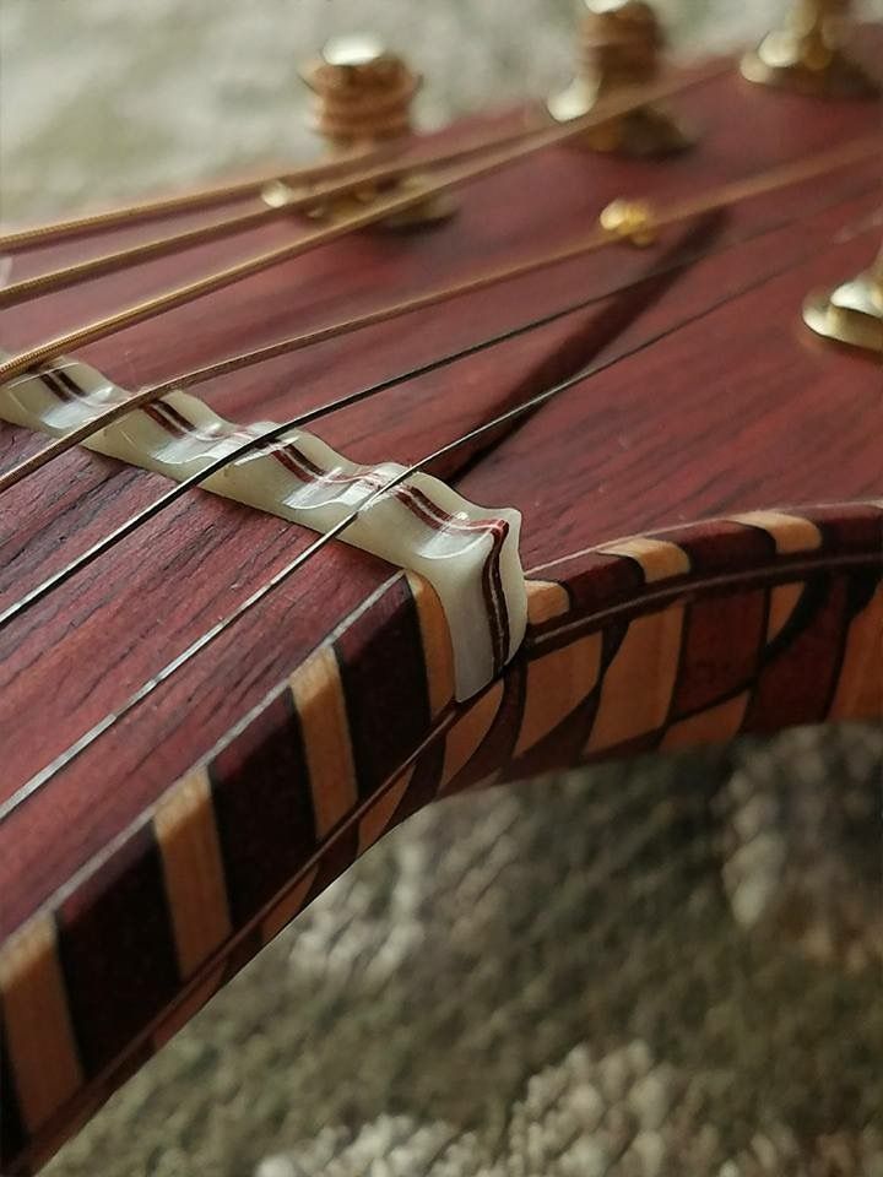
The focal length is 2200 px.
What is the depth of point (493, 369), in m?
0.153
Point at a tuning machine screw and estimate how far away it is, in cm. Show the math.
Pixel: (367, 119)
Edges: (340, 38), (404, 227)
Apparent size = sqrt((404 - 340)^2 + (227 - 38)^2) = 200 px
Real size ≈ 1.6 cm
Depth = focal length * real size / apparent size = 2200 * 1.6 / 200 = 17.6 cm
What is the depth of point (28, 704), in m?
0.114
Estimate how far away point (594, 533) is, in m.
0.138
